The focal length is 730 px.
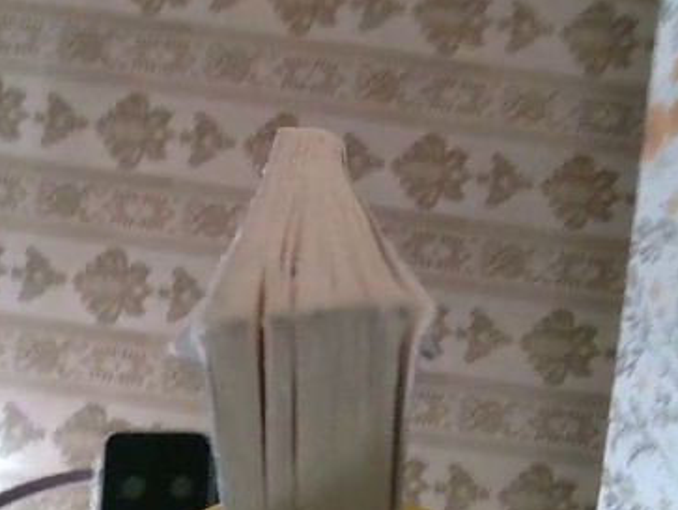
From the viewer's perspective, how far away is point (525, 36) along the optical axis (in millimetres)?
670

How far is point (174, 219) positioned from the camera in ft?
2.138

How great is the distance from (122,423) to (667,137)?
0.511 m

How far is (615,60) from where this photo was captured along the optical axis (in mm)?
675

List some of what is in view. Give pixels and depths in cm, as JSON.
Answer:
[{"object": "page block", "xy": [314, 423], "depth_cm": 5.3}]

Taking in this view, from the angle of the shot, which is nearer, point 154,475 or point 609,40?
point 154,475

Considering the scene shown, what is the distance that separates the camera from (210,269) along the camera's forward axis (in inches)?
25.74

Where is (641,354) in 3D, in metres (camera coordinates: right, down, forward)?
(0.225, 0.074, 0.554)

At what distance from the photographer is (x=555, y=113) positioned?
2.204ft

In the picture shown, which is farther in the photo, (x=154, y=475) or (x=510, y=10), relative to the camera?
(x=510, y=10)

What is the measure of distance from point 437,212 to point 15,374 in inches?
16.07

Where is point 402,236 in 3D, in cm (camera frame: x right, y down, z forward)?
(5.7, -1.7, 66.4)

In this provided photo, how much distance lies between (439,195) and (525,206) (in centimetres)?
7.9

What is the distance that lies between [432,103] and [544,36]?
12.0cm

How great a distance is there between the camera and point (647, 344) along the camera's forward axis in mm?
550

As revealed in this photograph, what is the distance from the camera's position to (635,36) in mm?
676

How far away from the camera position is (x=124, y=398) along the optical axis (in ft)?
2.126
